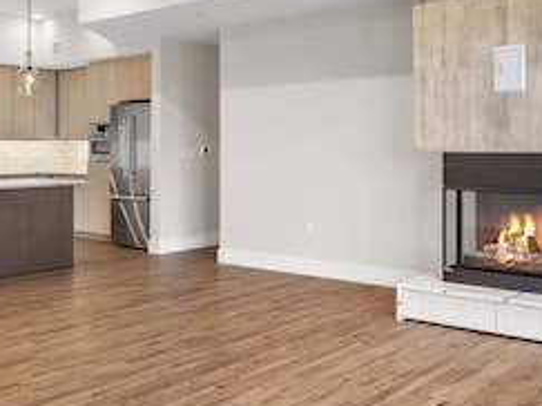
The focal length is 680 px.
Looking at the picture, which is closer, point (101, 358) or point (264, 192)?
point (101, 358)

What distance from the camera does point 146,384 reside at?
12.3 ft

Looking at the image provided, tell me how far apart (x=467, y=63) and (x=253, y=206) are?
3.17 metres

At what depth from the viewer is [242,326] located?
4.83 metres

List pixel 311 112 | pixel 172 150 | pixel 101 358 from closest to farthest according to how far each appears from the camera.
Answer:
pixel 101 358 < pixel 311 112 < pixel 172 150

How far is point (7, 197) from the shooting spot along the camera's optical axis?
7.01 metres

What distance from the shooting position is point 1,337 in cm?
483

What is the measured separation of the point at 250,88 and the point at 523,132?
134 inches

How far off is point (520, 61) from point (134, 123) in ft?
17.6

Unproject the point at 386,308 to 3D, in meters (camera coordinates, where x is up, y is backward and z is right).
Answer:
(-0.81, -5.18, 0.91)

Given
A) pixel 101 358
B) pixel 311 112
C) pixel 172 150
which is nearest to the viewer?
pixel 101 358

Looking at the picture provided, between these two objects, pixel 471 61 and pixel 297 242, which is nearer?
pixel 471 61

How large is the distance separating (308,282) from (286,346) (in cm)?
200

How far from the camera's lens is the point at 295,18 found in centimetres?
654

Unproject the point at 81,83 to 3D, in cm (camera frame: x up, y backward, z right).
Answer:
(166, -984, -250)

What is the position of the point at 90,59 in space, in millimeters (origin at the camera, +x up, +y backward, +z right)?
(1877, -9226, -2246)

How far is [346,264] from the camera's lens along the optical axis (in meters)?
6.33

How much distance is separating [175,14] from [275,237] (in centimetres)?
235

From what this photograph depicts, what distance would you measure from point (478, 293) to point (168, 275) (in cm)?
334

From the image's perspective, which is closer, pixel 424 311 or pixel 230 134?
pixel 424 311

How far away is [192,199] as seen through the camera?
8.57 metres

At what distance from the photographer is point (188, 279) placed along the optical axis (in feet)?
21.6

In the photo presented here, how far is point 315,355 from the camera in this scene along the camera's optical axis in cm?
410
